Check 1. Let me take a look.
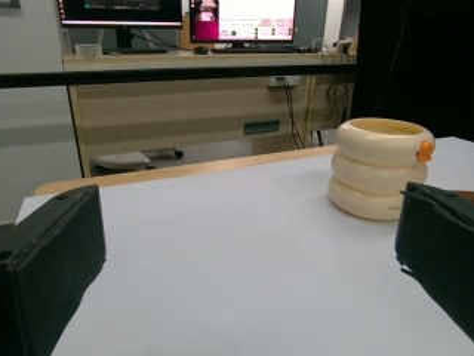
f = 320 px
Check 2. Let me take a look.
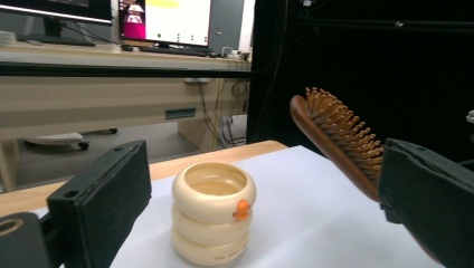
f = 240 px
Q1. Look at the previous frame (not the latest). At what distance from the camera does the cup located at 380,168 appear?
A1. About 13.7 in

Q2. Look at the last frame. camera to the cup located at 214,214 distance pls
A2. About 10.2 in

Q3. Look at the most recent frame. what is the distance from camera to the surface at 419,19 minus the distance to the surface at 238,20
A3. About -156.2 in

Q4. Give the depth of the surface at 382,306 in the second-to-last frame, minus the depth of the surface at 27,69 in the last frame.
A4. -22.2 in

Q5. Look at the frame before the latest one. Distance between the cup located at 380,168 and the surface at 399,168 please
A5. About 0.7 in

